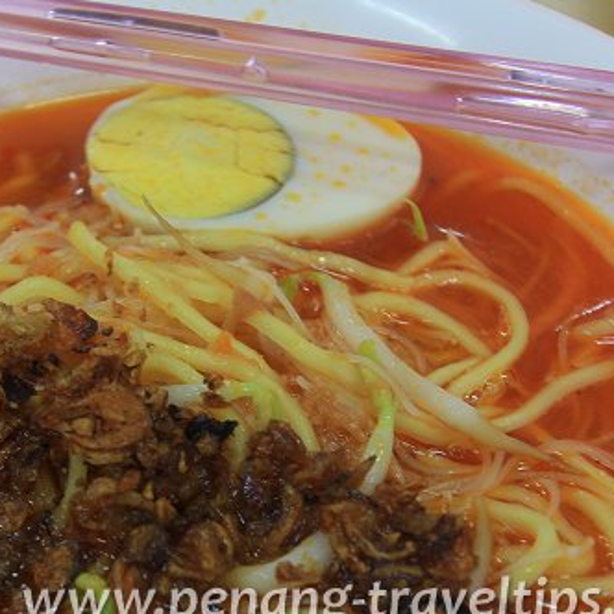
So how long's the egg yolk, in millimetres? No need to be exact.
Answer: 33 mm
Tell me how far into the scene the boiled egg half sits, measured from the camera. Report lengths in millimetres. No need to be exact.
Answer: 230 mm
